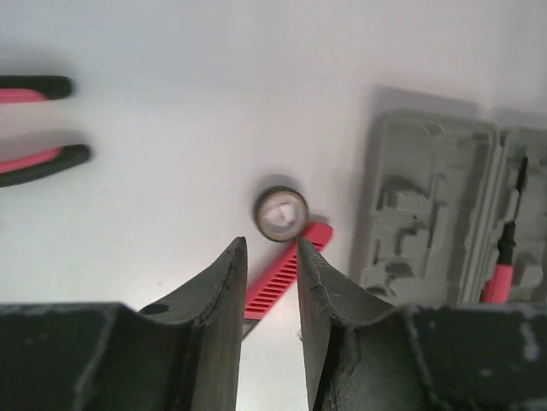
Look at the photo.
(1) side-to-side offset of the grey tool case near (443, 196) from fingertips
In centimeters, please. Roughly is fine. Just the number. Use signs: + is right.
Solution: 15
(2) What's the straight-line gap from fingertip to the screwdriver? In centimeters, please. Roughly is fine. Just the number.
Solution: 30
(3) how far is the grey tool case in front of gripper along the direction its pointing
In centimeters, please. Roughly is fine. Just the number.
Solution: 11
